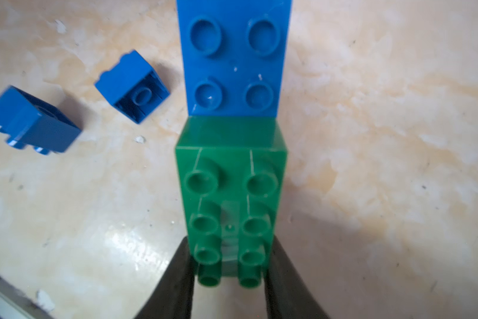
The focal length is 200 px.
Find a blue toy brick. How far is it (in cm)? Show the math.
Location: (131, 87)
Edge pixels: (112, 106), (152, 68)
Size in the image = √((152 - 112)² + (106 - 68)²) = 55 px
Actual size ≈ 3.2 cm
Distance = focal length × actual size / size in the image = 200 × 3.2 / 55 = 11.6 cm
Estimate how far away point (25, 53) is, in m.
0.167
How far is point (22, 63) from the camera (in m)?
0.164
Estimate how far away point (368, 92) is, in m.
0.143
